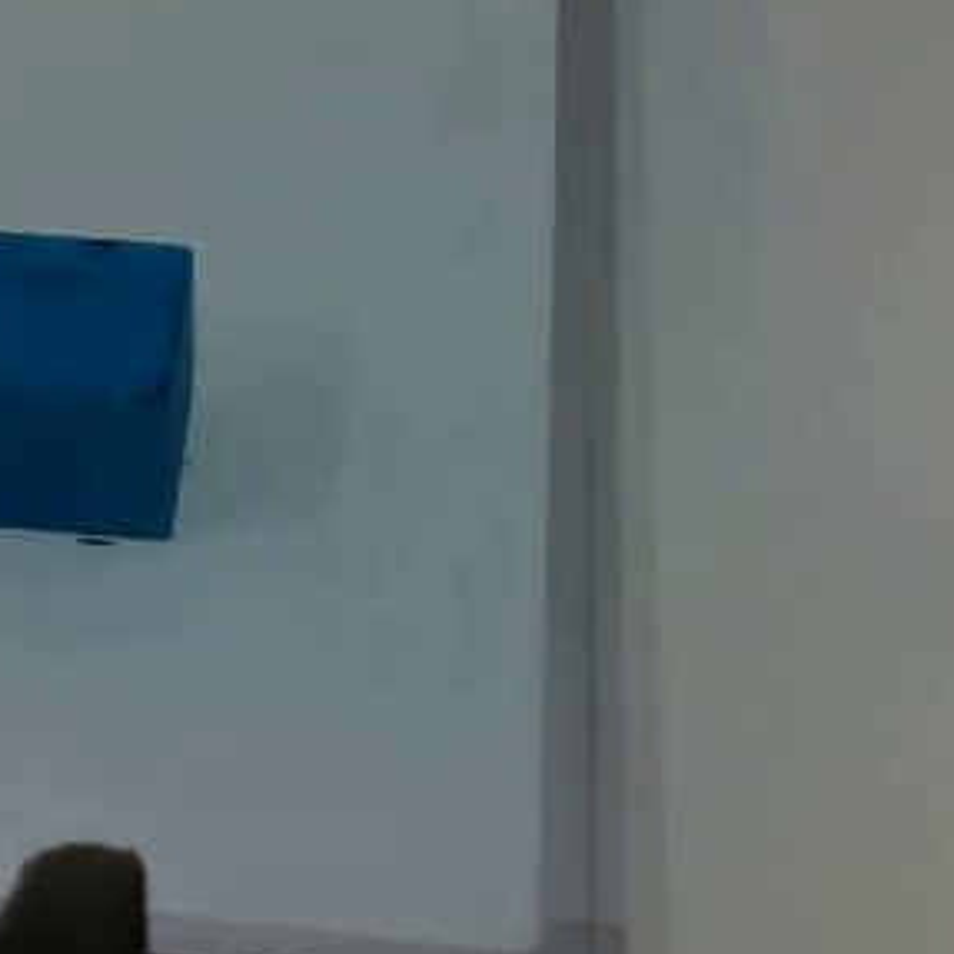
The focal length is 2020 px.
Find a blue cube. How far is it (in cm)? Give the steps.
Pixel: (71, 360)
Edge pixels: (58, 531), (78, 239)
Apparent size = √((78 - 58)² + (531 - 239)²) = 293 px
True size ≈ 6.6 cm
Depth = focal length · true size / apparent size = 2020 · 6.6 / 293 = 45.5 cm
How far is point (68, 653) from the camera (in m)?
0.446
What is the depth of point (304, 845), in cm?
41.5
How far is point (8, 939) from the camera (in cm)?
10.4
